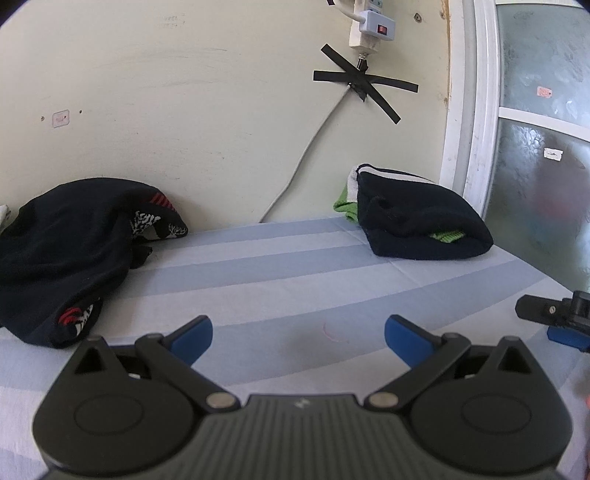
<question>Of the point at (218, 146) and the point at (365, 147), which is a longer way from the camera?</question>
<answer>point at (365, 147)</answer>
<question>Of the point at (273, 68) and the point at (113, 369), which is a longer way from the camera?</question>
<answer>point at (273, 68)</answer>
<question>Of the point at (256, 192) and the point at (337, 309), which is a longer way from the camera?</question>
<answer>point at (256, 192)</answer>
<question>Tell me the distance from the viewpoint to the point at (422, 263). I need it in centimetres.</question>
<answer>33.0</answer>
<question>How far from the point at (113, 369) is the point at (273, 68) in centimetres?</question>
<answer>44.2</answer>
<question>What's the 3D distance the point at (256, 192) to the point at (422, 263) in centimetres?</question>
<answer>27.9</answer>
